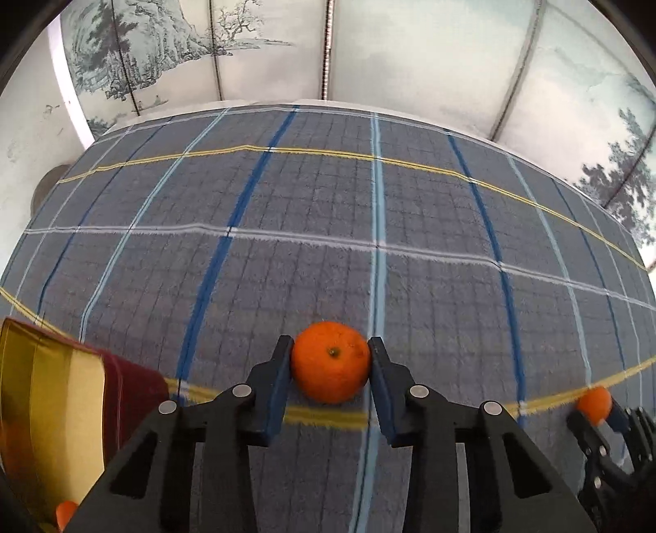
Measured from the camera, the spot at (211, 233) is 0.164 m away.
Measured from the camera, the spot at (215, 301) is 0.138 m away.
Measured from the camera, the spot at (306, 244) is 0.162 m away.
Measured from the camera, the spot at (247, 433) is 0.063 m away.
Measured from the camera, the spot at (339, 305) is 0.142 m away.
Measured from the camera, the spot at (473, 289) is 0.152 m away.
